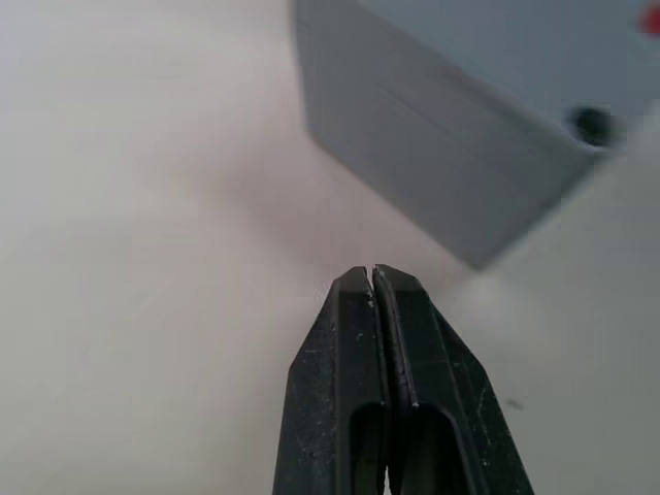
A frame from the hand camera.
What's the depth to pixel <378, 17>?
0.082 m
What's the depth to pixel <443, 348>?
0.065 m
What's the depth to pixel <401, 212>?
0.133 m
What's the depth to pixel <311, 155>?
0.144 m
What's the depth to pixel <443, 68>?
0.079 m
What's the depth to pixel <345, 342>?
0.066 m
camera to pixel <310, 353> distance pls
0.067 m
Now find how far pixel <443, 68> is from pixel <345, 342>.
0.056 m
